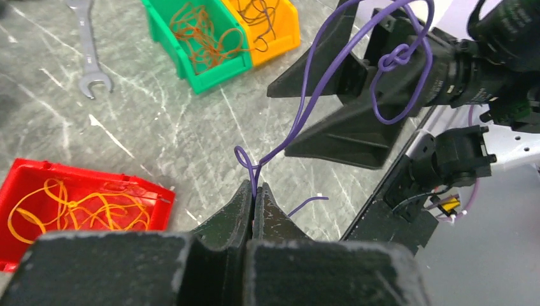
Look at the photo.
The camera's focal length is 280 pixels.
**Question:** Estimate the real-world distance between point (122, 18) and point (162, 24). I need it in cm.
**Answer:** 14.0

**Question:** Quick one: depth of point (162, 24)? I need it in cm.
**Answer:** 42.7

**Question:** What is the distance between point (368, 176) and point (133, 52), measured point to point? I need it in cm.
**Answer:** 48.4

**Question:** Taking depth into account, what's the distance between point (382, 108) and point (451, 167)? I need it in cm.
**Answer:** 31.3

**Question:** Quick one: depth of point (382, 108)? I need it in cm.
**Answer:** 19.6

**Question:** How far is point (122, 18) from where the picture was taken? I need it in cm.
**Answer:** 50.5

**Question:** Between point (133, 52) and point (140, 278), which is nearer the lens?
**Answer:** point (140, 278)

